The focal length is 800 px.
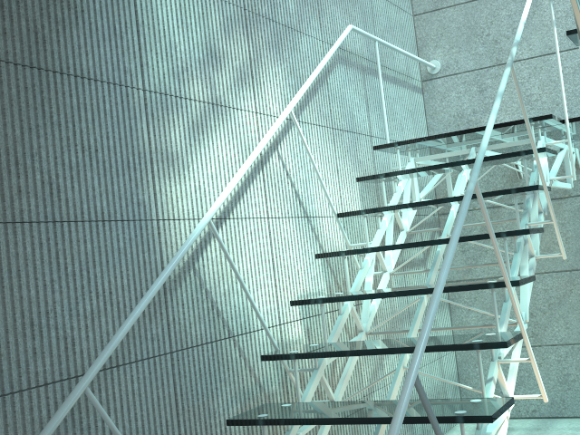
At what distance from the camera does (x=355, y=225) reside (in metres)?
3.71

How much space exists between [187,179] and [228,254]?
0.91 feet

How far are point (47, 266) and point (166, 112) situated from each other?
72 cm

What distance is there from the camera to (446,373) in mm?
4529

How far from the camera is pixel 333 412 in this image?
2.37 metres

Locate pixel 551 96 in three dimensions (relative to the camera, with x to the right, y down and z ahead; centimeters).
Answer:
(146, -68, 442)

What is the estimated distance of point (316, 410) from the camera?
243 centimetres

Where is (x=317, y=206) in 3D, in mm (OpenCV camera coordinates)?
(118, -48, 3414)

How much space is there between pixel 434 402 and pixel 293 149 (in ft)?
4.36

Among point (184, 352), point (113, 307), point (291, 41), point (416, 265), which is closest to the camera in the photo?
point (113, 307)

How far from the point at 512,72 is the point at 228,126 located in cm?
101

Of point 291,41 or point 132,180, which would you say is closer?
point 132,180

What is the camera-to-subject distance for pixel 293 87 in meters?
3.35

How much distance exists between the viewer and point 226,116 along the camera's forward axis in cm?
288

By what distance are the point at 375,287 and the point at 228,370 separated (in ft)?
4.24

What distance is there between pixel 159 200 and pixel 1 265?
0.63 metres

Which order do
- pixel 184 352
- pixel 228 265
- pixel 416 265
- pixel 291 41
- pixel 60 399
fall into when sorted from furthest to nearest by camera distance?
pixel 416 265
pixel 291 41
pixel 228 265
pixel 184 352
pixel 60 399

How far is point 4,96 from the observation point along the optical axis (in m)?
2.01

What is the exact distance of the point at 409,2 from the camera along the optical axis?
4781 millimetres

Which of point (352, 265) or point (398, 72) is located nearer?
point (352, 265)

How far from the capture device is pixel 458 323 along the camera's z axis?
4696 millimetres

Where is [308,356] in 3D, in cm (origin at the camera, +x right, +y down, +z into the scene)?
(6, 45, 259)

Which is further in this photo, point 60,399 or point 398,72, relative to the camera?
point 398,72
